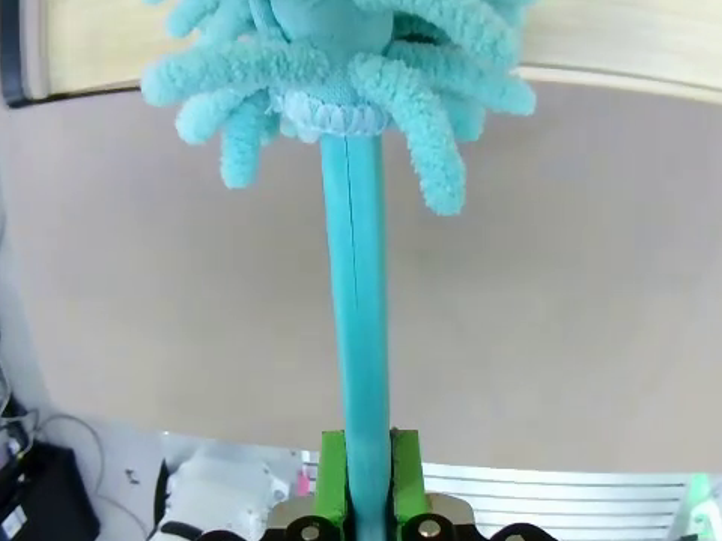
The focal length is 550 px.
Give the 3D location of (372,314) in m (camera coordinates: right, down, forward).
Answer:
(0.002, 0.009, 0.114)

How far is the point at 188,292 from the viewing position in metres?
0.555

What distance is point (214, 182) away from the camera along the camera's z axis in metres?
0.511

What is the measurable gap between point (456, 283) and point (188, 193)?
27.3cm

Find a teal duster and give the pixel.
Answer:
(346, 27)

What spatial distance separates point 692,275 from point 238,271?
445 mm

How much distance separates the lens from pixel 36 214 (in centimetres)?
56.0

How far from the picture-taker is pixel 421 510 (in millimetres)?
114

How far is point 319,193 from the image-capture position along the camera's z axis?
49.6 cm

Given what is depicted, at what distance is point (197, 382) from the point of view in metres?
0.592

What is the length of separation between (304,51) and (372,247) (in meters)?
0.042

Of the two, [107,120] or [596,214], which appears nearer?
[596,214]

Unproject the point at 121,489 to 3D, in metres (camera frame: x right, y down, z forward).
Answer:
(-0.952, 0.854, 1.895)

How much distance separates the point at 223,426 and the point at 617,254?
1.521 feet

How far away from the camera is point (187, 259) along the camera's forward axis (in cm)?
54.2

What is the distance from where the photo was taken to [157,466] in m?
1.799

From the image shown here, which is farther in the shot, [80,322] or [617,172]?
[80,322]

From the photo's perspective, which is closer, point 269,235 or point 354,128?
point 354,128
